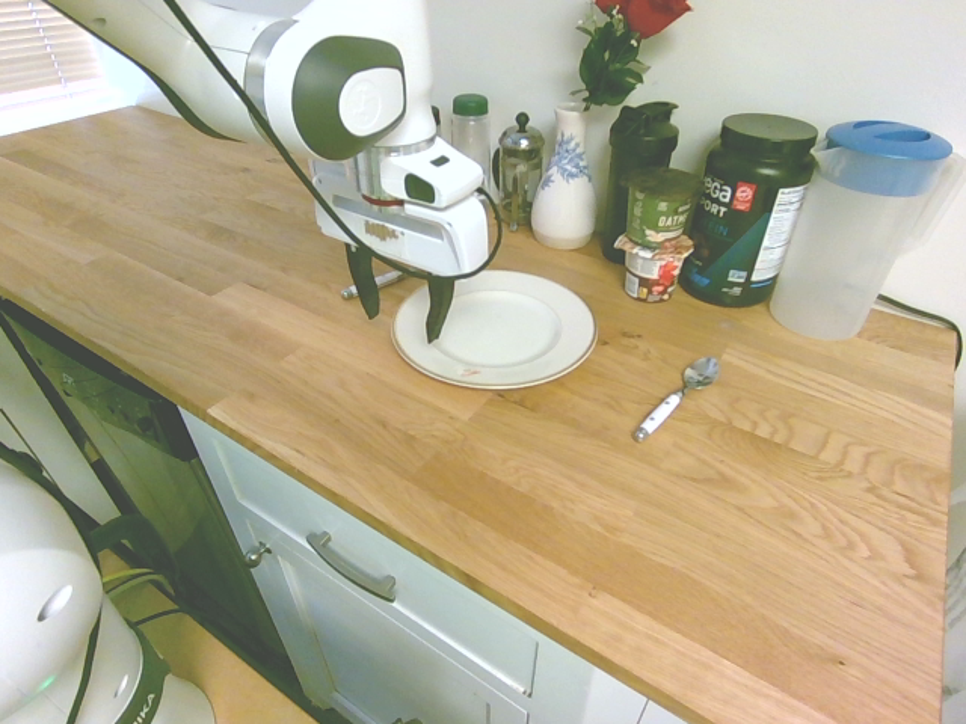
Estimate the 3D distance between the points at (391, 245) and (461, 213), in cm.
9.7
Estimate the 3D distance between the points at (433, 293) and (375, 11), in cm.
25.8
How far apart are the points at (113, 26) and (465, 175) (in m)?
0.27
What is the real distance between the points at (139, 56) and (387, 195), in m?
0.21
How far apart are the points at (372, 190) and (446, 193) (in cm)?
7.5
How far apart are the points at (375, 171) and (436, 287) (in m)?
0.13
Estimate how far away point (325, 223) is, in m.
0.64
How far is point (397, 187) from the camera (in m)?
0.53
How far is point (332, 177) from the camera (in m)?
0.59
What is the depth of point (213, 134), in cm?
48.9
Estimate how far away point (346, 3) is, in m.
0.43
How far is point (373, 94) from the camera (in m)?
0.43
